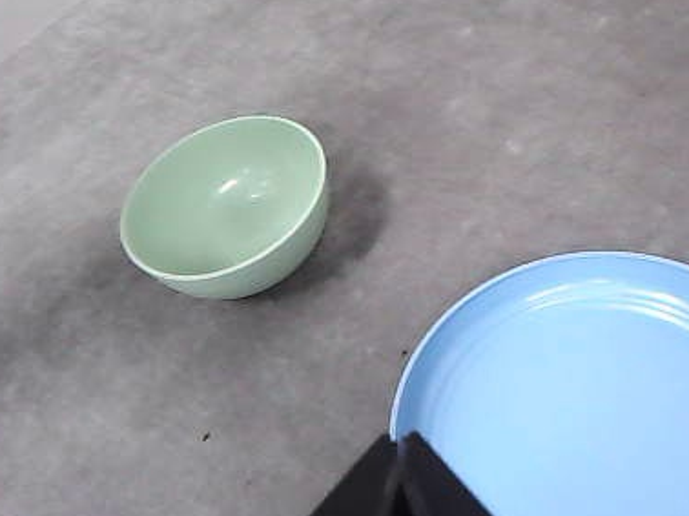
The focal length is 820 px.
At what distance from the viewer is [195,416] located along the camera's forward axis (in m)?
0.49

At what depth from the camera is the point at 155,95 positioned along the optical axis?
717 millimetres

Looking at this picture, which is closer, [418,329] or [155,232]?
[418,329]

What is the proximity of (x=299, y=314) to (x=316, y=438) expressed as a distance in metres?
0.09

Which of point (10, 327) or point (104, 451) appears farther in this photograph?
point (10, 327)

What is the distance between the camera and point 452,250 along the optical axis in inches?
20.17

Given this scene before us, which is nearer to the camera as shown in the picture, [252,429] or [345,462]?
[345,462]

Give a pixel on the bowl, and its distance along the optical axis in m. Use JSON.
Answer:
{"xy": [226, 205], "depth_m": 0.603}

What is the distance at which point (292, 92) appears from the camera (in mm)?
666

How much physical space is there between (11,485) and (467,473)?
0.897ft

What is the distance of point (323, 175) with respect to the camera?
513 mm

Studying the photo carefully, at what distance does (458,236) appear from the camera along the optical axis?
51.8 centimetres

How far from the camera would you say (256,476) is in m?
0.45

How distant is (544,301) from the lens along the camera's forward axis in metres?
0.45

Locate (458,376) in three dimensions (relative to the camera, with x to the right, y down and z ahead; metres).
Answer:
(0.062, 0.065, 0.444)

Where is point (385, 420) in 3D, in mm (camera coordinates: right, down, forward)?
(23, 89, 450)

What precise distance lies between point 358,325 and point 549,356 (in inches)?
4.69

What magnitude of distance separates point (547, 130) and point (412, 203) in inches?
4.16
